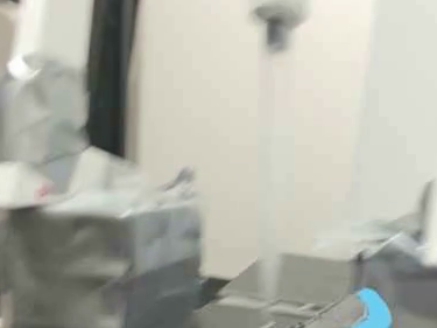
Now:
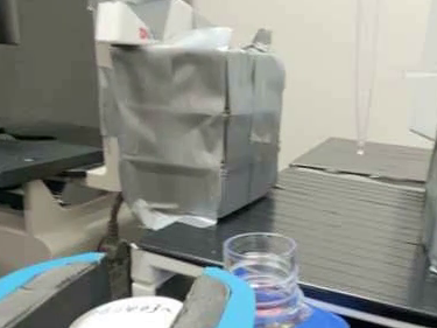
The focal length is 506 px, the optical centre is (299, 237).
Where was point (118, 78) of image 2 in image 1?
[13, 239]
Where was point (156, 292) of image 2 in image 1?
out of view
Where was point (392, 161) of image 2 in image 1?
[325, 284]
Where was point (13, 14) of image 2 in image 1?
out of view
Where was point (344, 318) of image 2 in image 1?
out of view
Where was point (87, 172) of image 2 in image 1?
out of view
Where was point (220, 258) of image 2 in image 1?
out of view
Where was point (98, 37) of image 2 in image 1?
out of view
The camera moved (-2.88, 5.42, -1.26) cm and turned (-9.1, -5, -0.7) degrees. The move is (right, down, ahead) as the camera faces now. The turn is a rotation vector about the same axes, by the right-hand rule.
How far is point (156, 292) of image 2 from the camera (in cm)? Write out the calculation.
Same point in image 1: out of view, so can't triangulate
Depth by eye ≈ 31.5 cm
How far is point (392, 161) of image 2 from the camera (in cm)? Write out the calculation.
Same point in image 1: (325, 284)
Lens distortion: small
With the camera's turn undone = (325, 284) rotated by (9.1, 5, 0.7) degrees = (369, 204)
Disparity in y = 204 − 161 = 43 px
Pixels from centre = 204 − 237 = -33 px
Depth = (focal length × move down − pixels from centre × move ahead) / disparity = (506 × 5.42 − (-33) × (-1.26)) / 43 = (2742.52 − 41.58) / 43 = 2700.94 / 43 = 62.8 cm
